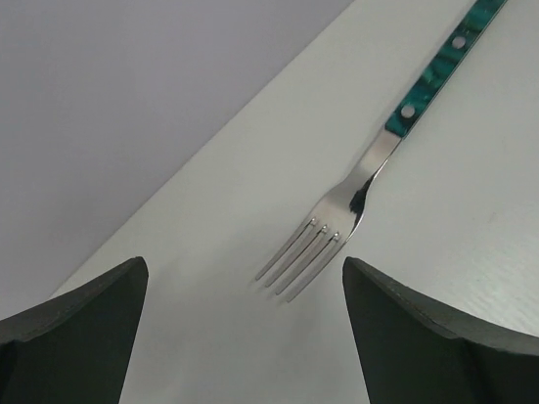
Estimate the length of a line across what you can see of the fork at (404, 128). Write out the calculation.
True size: about 20.1 cm
Endpoints: (274, 292), (507, 0)
Size in the image = sqrt((507 - 274)^2 + (292 - 0)^2) = 374 px
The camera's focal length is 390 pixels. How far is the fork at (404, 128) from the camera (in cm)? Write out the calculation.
Distance from the camera = focal length * true size / size in the image = 390 * 20.1 / 374 = 21.0 cm
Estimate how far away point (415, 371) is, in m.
0.09
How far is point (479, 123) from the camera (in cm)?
19.4
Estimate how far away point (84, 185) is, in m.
0.21
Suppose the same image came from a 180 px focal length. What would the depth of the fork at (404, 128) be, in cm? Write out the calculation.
Distance from the camera = focal length * true size / size in the image = 180 * 20.1 / 374 = 9.7 cm
